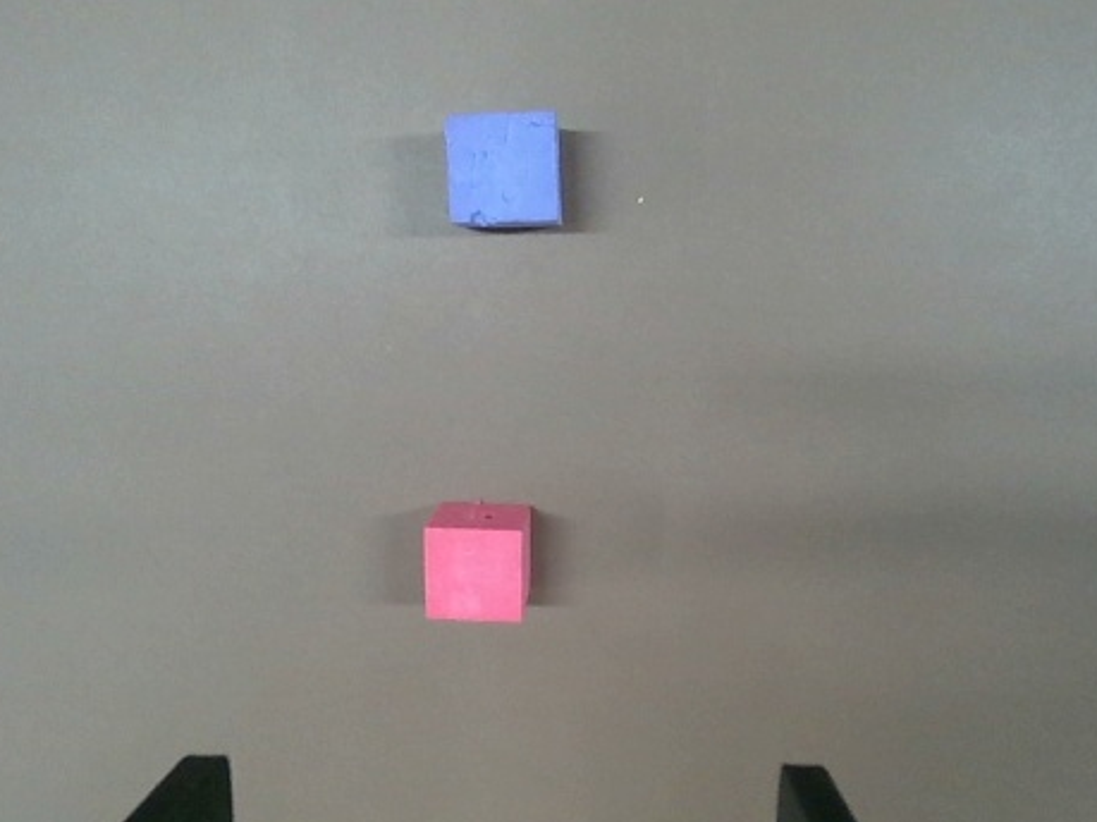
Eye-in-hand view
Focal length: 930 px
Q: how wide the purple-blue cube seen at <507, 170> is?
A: 6.5 cm
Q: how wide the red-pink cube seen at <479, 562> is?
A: 6.6 cm
